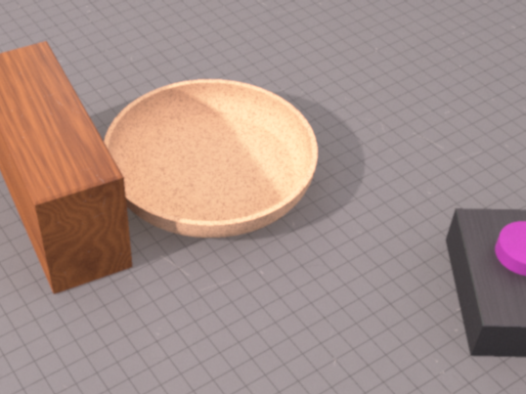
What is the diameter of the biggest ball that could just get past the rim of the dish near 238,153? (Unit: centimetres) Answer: ~10.9 cm
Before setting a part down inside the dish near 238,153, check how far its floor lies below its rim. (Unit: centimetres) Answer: ~1.7 cm
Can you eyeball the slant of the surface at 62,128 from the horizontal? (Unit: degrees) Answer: ~0 degrees
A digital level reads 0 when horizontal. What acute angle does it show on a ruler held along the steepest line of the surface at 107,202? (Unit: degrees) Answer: ~90 degrees
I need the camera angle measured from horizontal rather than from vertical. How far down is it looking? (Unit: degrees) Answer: ~46 degrees
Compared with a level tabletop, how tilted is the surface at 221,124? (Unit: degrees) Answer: ~0 degrees
